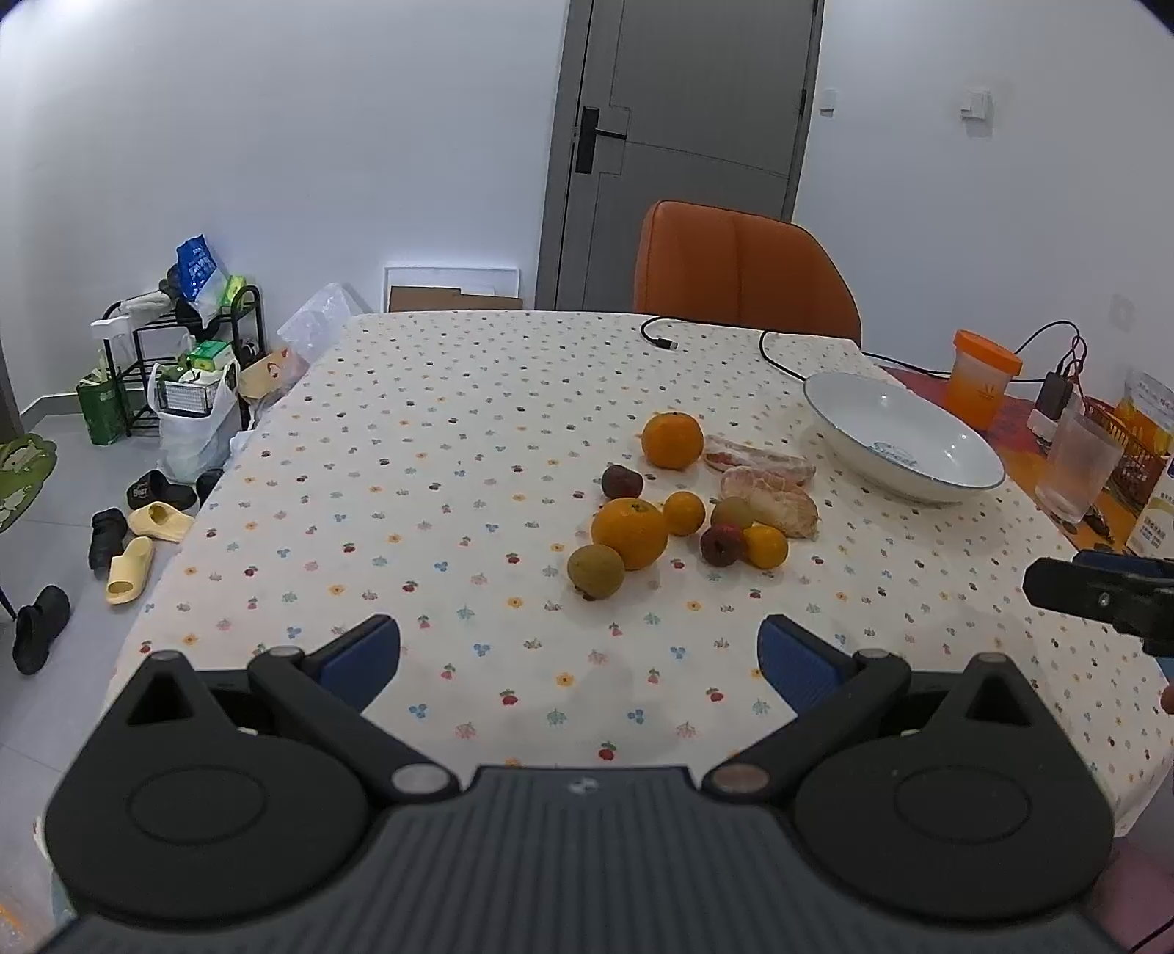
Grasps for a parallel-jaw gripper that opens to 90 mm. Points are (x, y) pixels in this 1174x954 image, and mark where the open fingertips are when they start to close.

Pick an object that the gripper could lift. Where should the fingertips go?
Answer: [[710, 501], [740, 589]]

